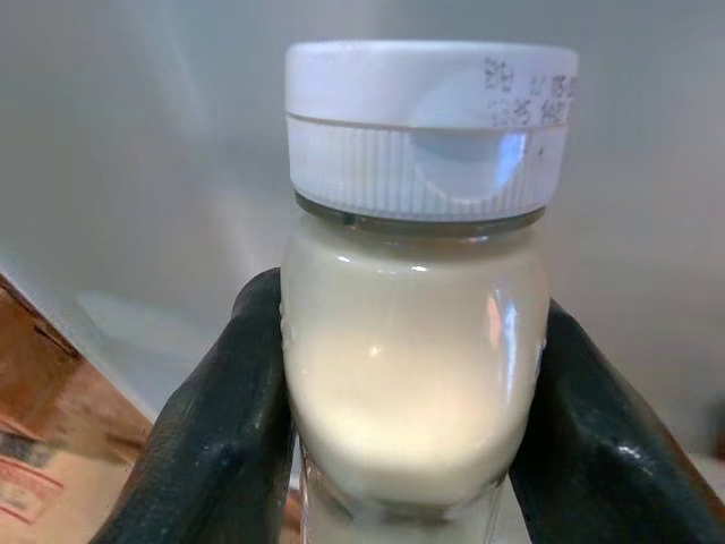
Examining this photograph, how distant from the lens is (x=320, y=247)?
0.202ft

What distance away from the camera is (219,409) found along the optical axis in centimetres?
5.6

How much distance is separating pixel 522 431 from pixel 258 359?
0.04 m

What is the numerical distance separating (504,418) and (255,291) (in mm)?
42

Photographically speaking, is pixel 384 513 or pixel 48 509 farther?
pixel 48 509

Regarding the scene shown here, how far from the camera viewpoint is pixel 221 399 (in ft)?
0.19

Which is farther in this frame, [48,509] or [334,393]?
[48,509]

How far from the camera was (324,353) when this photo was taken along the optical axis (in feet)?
0.20

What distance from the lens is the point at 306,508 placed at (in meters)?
0.07

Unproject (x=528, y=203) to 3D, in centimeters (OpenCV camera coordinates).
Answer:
(2.1, -0.8, 5.9)

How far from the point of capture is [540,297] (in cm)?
6.4

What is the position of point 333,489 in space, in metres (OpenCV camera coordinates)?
(-0.004, 0.031, 0.064)

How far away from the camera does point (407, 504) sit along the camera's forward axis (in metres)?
0.06

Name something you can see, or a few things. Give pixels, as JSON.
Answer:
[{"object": "white ribbed cap", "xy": [428, 132]}]

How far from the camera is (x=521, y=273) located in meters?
0.06

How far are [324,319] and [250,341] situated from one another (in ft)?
0.04

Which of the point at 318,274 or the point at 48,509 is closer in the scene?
the point at 318,274
